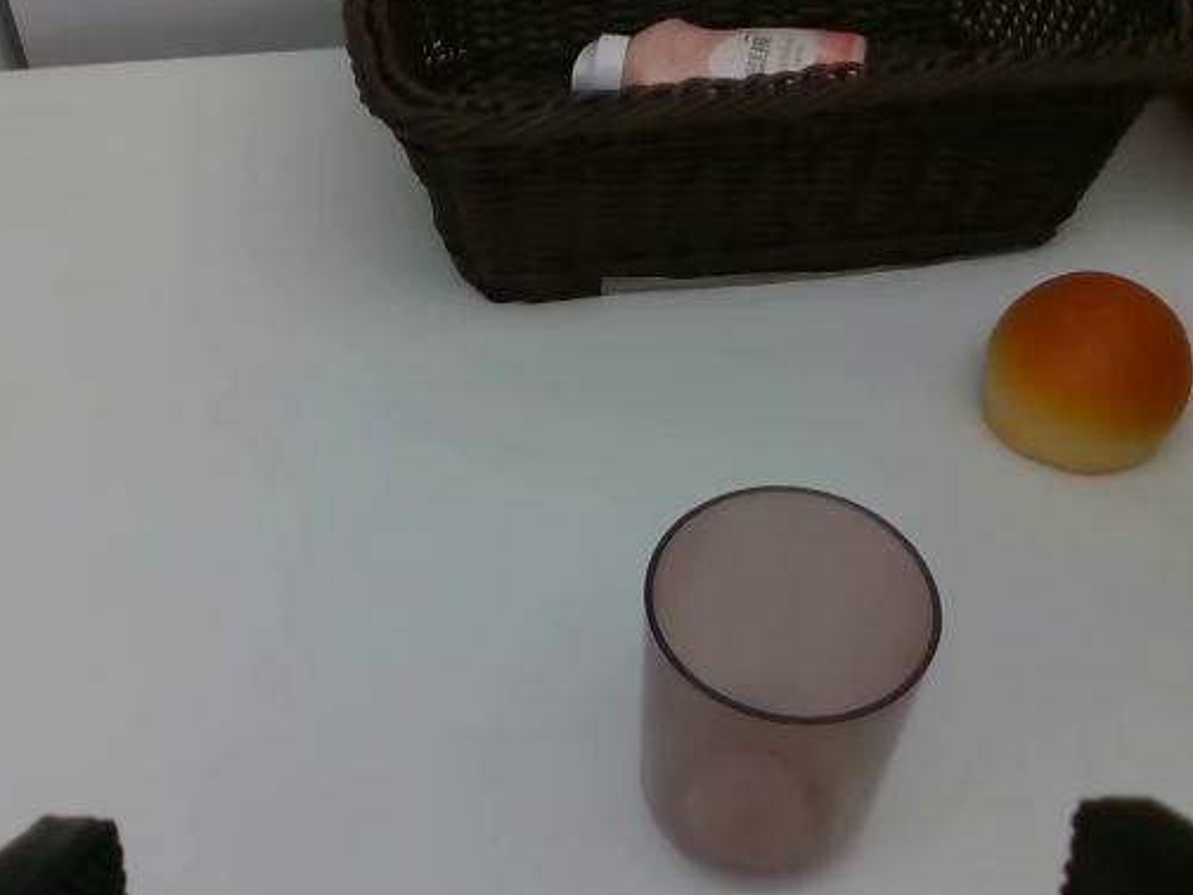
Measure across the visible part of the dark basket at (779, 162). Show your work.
Actual size: about 25.4 cm
Opposite edges: (372, 114), (1139, 114)
Size in pixels = 1139 - 372 = 767 px
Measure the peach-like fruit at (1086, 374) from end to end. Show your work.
Actual size: about 6.4 cm
Opposite edges: (1055, 468), (1119, 277)
Size in pixels = sqrt((1119 - 1055)^2 + (468 - 277)^2) = 201 px
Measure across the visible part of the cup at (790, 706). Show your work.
Actual size: about 10.3 cm
Opposite edges: (787, 877), (795, 489)
Size in pixels = sqrt((795 - 787)^2 + (877 - 489)^2) = 388 px
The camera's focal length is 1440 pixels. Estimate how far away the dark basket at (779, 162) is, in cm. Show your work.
Depth = focal length * actual size / size in pixels = 1440 * 25.4 / 767 = 47.7 cm
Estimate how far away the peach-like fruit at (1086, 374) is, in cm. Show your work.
Depth = focal length * actual size / size in pixels = 1440 * 6.4 / 201 = 45.9 cm
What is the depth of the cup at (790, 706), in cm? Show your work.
Depth = focal length * actual size / size in pixels = 1440 * 10.3 / 388 = 38.2 cm
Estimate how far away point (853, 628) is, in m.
0.373
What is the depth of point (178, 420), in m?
0.500
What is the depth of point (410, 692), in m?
0.430
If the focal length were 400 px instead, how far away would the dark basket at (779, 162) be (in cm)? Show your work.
Depth = focal length * actual size / size in pixels = 400 * 25.4 / 767 = 13.2 cm
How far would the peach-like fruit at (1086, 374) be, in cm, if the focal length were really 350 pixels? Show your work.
Depth = focal length * actual size / size in pixels = 350 * 6.4 / 201 = 11.1 cm
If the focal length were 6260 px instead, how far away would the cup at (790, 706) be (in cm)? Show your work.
Depth = focal length * actual size / size in pixels = 6260 * 10.3 / 388 = 166.2 cm
